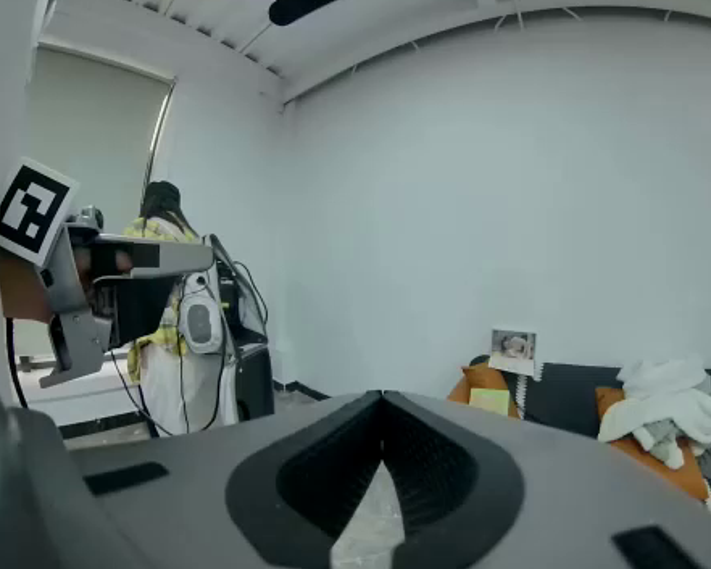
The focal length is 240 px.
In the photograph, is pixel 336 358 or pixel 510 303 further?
pixel 336 358

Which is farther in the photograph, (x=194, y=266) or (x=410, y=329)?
(x=410, y=329)

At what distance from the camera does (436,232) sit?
127.9 centimetres

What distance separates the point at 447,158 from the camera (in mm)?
1224

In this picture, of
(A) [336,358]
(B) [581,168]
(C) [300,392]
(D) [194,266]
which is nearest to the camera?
(D) [194,266]

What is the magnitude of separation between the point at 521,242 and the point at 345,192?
1183 millimetres

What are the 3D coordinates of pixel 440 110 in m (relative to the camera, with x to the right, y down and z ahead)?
(0.498, -1.065, 1.225)

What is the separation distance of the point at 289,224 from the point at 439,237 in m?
1.300

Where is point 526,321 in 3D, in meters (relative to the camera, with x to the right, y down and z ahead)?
(0.824, 0.186, 1.003)

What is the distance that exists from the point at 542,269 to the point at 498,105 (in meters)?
0.947

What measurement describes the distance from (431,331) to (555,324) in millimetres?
648

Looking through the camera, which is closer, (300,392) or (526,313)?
(526,313)

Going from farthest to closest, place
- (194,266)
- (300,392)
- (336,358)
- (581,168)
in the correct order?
(300,392) > (336,358) > (581,168) > (194,266)

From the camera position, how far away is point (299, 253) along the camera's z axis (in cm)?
195.2

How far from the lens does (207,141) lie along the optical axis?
1.607 m

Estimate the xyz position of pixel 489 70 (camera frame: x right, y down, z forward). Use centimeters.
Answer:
(76.5, -129.2, 102.3)

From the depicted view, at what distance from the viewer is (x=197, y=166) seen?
158.8 cm

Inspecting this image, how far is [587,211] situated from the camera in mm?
810

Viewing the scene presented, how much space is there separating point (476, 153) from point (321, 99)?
1513mm

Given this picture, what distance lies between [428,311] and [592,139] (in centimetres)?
127.8

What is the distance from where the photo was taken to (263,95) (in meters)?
1.888

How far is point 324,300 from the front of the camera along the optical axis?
5.856 feet

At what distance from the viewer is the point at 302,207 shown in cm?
192.9
